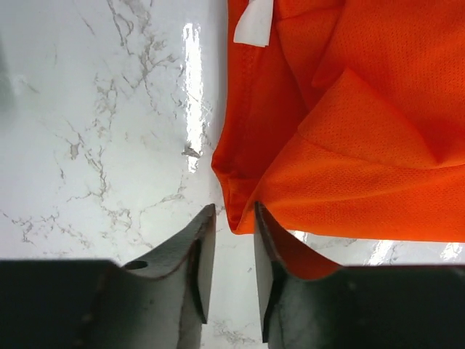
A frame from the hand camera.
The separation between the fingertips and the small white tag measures 8.6 centimetres.
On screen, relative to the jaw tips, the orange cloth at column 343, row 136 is higher.
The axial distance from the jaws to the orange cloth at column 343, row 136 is 0.8 centimetres.
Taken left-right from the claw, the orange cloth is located 4.7 centimetres right.
